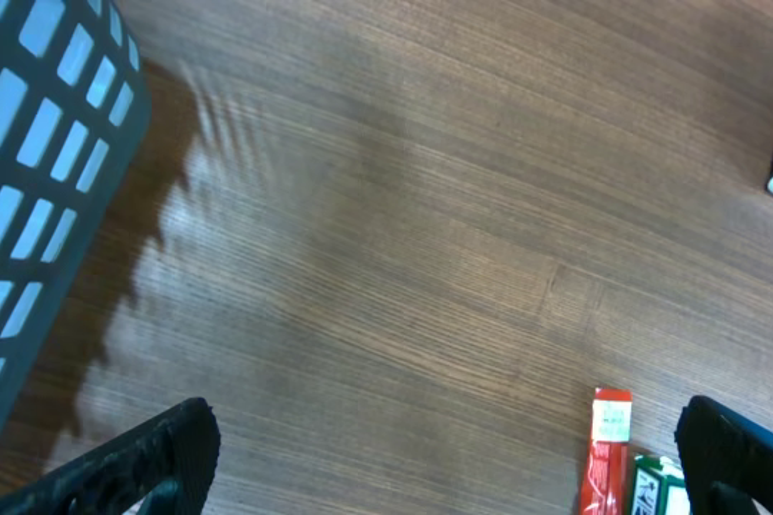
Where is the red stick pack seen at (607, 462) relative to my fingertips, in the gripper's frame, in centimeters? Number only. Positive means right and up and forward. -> (10.2, -17.9, 14.0)
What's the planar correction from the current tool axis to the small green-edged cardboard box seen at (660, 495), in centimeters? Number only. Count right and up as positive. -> (12.5, -17.5)
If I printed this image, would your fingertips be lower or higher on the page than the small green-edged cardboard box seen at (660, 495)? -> Higher.
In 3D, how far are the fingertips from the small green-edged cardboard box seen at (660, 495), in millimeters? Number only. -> 243
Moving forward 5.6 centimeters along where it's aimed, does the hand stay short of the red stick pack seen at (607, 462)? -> Yes.
